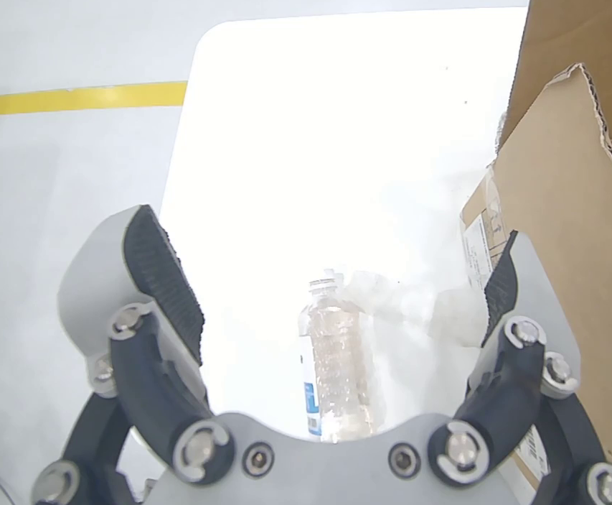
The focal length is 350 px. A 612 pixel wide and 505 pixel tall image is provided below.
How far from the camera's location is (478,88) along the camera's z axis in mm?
388

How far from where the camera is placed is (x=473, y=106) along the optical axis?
0.387m

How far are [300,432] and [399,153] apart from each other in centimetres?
34.1

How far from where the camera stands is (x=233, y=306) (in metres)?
0.431

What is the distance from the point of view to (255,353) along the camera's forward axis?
417 millimetres

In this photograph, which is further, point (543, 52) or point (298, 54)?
point (298, 54)

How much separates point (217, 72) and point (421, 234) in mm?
372

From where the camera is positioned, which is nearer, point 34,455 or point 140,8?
point 34,455

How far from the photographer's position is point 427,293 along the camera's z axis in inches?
14.84

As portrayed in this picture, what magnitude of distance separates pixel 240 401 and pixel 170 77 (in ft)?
4.139

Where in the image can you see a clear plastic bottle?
[335,358]

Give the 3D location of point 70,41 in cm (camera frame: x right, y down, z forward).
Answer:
(-101.9, -90.0, 141.6)

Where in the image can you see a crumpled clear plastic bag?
(391, 296)

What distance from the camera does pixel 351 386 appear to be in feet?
1.186

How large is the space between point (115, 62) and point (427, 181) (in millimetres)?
1474

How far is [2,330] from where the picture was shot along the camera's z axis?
1.286m

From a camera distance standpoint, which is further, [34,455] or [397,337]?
[34,455]

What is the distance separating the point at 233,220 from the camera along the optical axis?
446 millimetres

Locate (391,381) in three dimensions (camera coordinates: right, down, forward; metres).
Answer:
(0.092, 0.139, 0.376)
